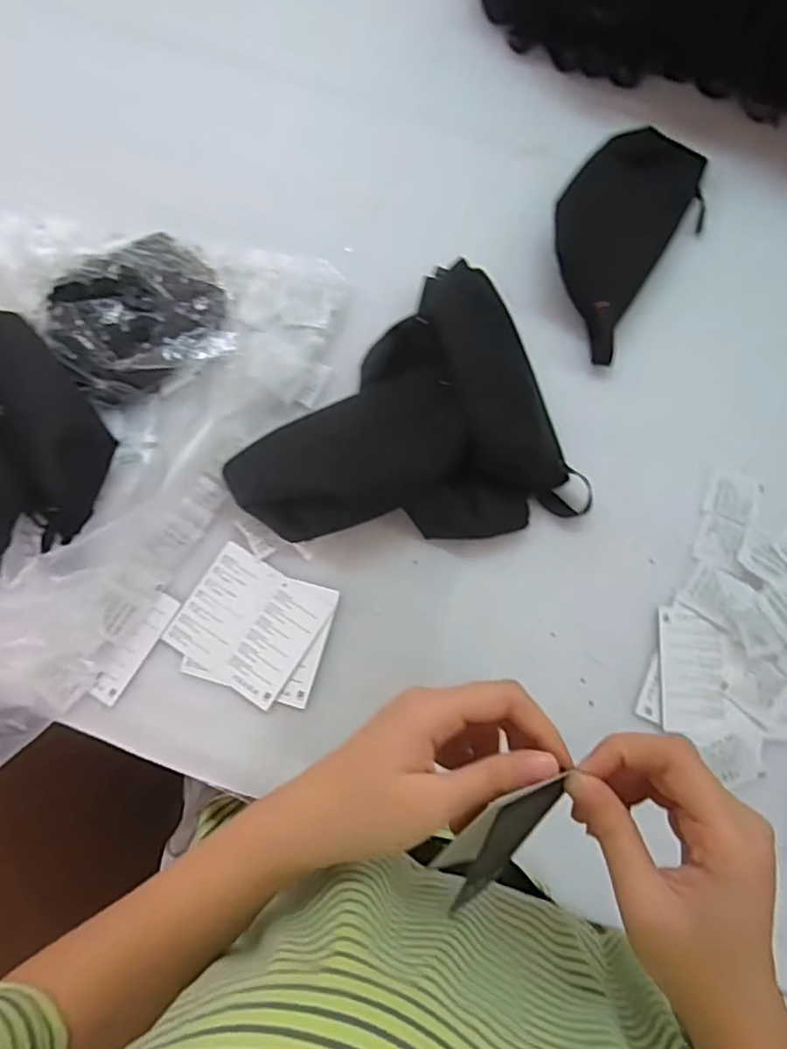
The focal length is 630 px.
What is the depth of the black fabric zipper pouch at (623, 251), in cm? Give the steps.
Edge pixels: (703, 156), (585, 329)
True size ≈ 17.5 cm
Size in the image = √((703 − 585)² + (329 − 156)²) = 209 px
Depth = focal length × true size ÷ size in the image = 630 × 17.5 ÷ 209 = 52.8 cm
